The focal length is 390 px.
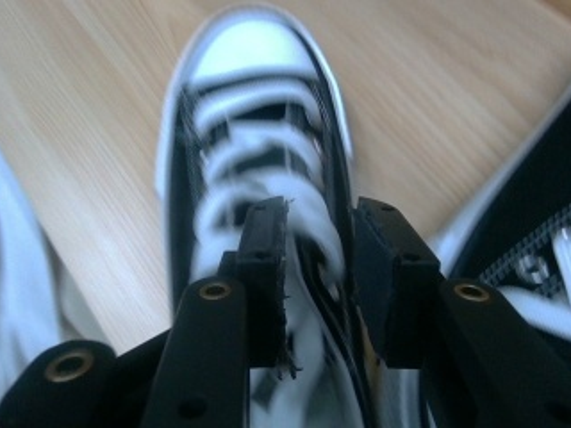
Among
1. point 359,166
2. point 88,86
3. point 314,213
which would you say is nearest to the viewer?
point 314,213

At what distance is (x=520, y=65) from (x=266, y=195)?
0.188 meters

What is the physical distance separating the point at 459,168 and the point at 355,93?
2.73 inches

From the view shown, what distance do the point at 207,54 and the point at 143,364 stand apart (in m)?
0.148

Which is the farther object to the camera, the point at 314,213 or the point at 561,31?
the point at 561,31

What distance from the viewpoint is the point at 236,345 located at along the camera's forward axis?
58 millimetres

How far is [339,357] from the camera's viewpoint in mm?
118

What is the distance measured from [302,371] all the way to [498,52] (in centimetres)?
21.6

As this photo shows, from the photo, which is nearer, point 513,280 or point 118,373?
point 118,373

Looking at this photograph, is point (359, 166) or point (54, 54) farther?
point (54, 54)

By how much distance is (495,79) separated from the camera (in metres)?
0.219

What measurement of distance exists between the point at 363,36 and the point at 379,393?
0.195 metres

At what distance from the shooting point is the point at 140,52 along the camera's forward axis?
235mm

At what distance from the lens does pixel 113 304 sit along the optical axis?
183 mm

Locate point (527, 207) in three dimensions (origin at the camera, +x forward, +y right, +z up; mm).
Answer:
(149, 93, 2)

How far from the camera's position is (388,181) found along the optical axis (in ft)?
0.657

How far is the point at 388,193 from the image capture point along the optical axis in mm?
198

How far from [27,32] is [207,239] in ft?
0.738

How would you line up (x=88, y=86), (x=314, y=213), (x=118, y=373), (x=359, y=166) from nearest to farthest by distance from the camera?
1. (x=118, y=373)
2. (x=314, y=213)
3. (x=359, y=166)
4. (x=88, y=86)

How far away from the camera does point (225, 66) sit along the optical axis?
0.555 ft

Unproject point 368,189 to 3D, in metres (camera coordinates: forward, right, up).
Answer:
(0.199, 0.042, 0.012)

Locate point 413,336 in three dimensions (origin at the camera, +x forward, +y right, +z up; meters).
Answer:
(0.078, 0.026, -0.025)

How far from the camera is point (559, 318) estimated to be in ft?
0.402
